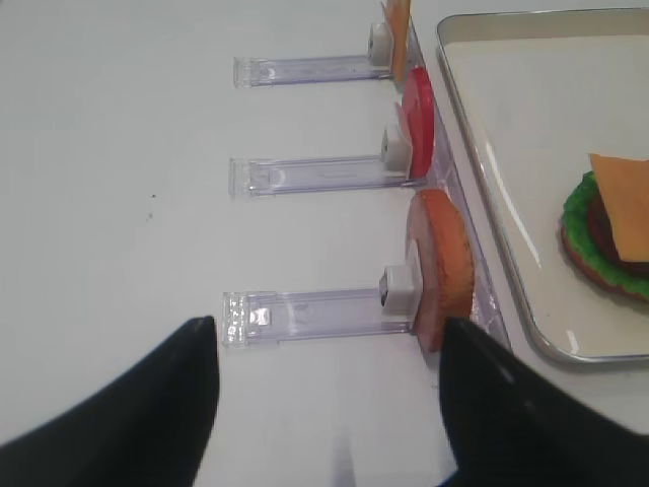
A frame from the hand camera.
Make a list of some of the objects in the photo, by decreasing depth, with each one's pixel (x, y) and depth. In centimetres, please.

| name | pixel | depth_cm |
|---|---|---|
| white tray | [534, 94] | 46.7 |
| clear plastic dispenser rack | [393, 49] | 45.8 |
| orange toy cheese slice | [399, 29] | 44.0 |
| clear plastic dispenser rack | [404, 158] | 38.4 |
| brown toy burger patty | [599, 225] | 33.9 |
| clear plastic dispenser rack | [249, 319] | 33.8 |
| orange toy cheese slice | [623, 185] | 33.5 |
| toy burger bun | [604, 231] | 33.5 |
| toy burger bun | [437, 227] | 26.4 |

